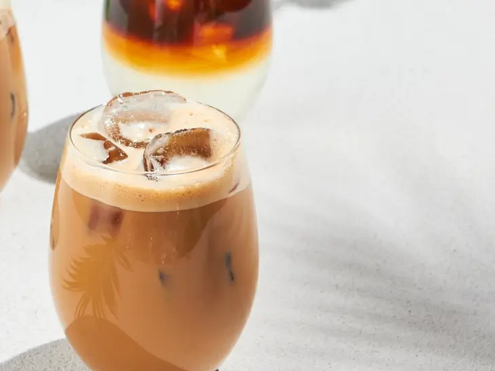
Prompt: What is the longest dimension of the ice cube seen at (x=138, y=116)?
Response: I'd guess 3.7 cm.

Prompt: What's the depth of the ice cube seen at (x=138, y=116) in this frame?
Response: The depth is 59.7 cm.

Prompt: From the camera, how far is the stemless glass of iced coffee seen at (x=154, y=242)?
Response: That's 56.2 cm.

